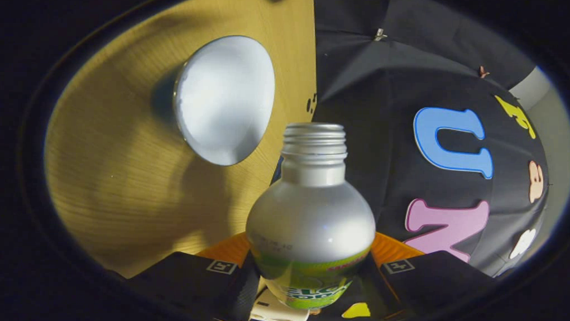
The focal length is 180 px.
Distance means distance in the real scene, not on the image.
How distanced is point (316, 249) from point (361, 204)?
0.117ft

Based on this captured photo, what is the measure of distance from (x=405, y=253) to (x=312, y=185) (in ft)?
0.25

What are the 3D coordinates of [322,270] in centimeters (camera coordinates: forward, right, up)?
(6.9, 1.6, -6.1)

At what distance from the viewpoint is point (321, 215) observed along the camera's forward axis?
73 millimetres

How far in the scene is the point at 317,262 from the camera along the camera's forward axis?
6.7 cm

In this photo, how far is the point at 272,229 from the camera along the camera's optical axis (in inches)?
2.97

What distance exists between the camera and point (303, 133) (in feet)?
0.26

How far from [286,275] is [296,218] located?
4.1 centimetres

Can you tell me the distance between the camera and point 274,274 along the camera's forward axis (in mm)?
81

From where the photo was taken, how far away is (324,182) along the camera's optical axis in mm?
81

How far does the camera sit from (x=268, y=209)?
8.3 centimetres

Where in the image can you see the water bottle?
(311,218)

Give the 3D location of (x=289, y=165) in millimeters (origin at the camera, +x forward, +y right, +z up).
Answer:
(85, 2, -3)

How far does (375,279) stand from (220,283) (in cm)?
7.6

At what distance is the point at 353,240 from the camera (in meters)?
0.07
